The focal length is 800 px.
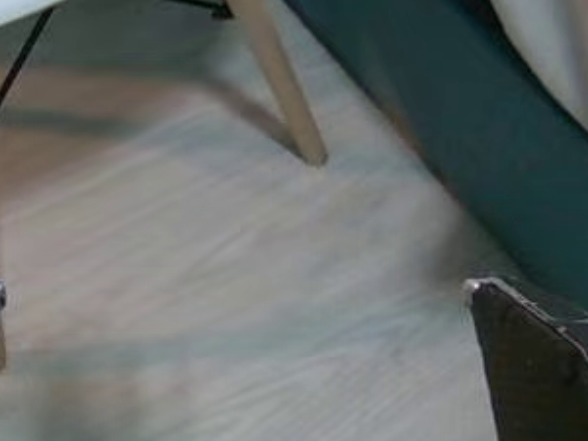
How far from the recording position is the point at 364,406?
28.94 inches

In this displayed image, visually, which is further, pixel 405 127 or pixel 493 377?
pixel 405 127

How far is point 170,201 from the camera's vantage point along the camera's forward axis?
0.830 meters

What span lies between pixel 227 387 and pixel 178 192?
8.57 inches

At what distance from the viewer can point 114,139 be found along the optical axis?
86.4 centimetres

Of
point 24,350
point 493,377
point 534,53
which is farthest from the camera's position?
point 24,350

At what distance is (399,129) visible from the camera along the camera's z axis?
857 mm

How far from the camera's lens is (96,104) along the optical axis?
0.881 m

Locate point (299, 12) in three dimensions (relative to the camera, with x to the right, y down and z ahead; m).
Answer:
(0.006, -0.239, 0.914)

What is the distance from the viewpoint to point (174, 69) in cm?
91.4

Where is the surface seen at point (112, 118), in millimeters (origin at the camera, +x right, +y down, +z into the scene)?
(-204, -116, 876)

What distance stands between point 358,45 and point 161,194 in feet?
0.836

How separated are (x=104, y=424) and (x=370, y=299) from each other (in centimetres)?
28.0

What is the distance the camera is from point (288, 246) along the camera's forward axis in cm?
82.0

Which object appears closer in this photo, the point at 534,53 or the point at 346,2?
the point at 534,53

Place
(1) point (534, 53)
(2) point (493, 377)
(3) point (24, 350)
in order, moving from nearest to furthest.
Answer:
(2) point (493, 377), (1) point (534, 53), (3) point (24, 350)

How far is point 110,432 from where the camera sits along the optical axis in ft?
2.307

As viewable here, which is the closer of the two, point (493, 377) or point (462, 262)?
point (493, 377)

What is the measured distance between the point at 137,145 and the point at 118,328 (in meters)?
0.214

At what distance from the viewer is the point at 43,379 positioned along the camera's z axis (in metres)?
0.727

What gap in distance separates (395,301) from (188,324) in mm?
202

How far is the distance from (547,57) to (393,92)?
1.068 feet

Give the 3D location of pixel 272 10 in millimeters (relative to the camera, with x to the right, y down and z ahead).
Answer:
(-26, -249, 940)
